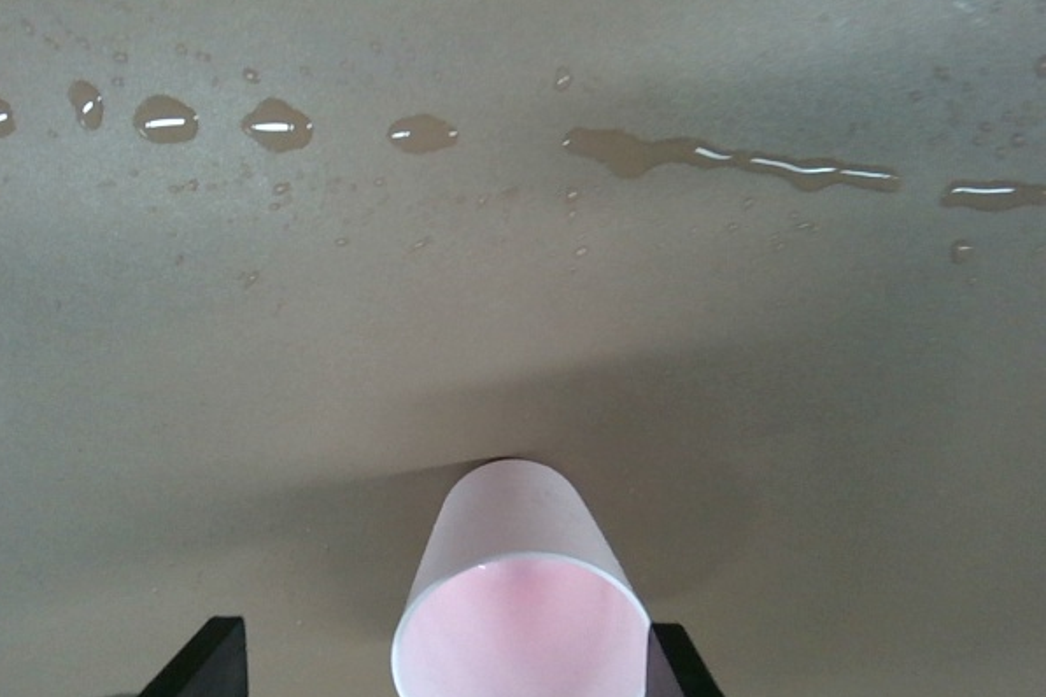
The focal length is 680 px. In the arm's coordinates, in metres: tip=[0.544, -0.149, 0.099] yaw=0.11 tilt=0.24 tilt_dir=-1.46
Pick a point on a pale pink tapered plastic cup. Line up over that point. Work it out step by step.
Pale pink tapered plastic cup: pixel (558, 675)
Where the gripper would land: (456, 552)
Gap right in the image ~ 0.033 m
Gap up in the image ~ -0.053 m
Image right, in the arm's axes = (cos(yaw), sin(yaw)) = (cos(0.11), sin(0.11)) = (0.994, 0.110)
Image up, in the arm's axes = (-sin(yaw), cos(yaw)) = (-0.110, 0.994)
Move = gap right * image right + gap up * image up = 0.033 * (0.994, 0.110) + (-0.053) * (-0.110, 0.994) = (0.039, -0.049) m
Target = tip + move = (0.544, -0.149) + (0.039, -0.049) = (0.583, -0.198) m
Distance to move = sqrt(0.039**2 + (-0.049)**2) = 0.063 m
Lined up to begin with (within 0.02 m)? 0.063 >= 0.02, so no
